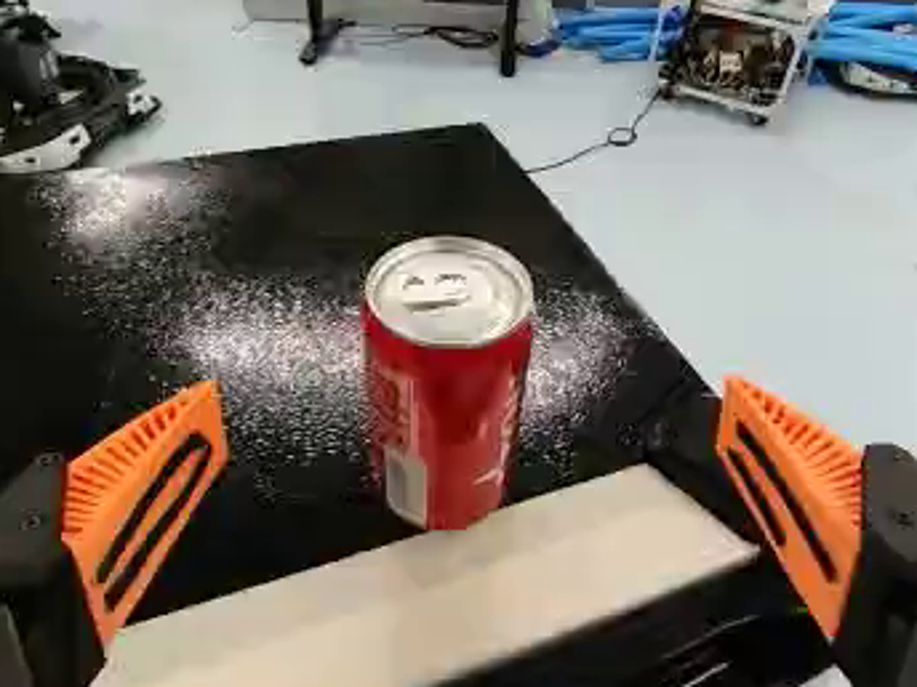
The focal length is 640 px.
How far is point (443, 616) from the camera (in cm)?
22.2
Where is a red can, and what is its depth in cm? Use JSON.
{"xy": [449, 299], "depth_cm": 20.2}
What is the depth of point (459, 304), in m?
0.200
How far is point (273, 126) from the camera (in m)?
2.275
